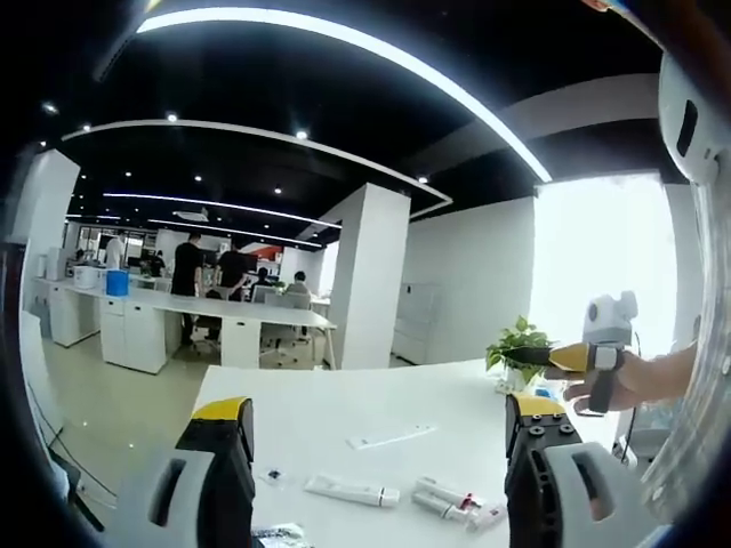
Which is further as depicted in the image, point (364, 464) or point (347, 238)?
point (347, 238)

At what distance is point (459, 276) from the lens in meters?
3.16

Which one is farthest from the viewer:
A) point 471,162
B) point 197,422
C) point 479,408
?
point 471,162

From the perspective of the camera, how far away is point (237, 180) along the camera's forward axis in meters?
3.27

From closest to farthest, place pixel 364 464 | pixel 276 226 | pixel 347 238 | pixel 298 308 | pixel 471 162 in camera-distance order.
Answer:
pixel 364 464 < pixel 471 162 < pixel 347 238 < pixel 298 308 < pixel 276 226

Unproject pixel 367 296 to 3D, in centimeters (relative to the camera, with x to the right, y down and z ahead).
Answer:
(-11.3, 8.8, 296.0)

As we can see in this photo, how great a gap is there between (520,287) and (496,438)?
2.25 m

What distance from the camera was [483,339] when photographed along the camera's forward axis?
2.71 m

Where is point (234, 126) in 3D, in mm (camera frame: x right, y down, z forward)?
(-1489, -1712, 1772)

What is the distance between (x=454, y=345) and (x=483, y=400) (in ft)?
7.40

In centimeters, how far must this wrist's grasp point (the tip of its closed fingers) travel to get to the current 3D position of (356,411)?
72.6

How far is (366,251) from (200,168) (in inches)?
118.89

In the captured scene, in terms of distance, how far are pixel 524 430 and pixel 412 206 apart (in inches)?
161.77

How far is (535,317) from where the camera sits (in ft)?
7.32

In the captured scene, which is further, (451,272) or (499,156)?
(451,272)

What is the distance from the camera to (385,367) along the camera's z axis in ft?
10.40

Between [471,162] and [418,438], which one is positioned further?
[471,162]

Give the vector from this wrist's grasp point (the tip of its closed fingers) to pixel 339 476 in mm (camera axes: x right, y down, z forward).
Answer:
(-79, 366, 288)

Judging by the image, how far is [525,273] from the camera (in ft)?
7.69

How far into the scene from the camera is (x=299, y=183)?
3.45 metres

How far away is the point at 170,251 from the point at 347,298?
5.17 m

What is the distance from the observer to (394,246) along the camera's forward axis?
10.146ft

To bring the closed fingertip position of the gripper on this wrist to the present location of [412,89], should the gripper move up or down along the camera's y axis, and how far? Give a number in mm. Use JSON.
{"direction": "up", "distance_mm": 1679}

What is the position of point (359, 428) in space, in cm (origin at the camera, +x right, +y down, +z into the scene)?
(-5.2, 41.9, 63.8)

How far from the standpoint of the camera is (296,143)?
220.3 cm

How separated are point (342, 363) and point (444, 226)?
8.114ft

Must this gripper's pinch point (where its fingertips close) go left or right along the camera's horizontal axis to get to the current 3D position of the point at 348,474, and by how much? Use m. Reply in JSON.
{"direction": "left", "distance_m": 0.059}
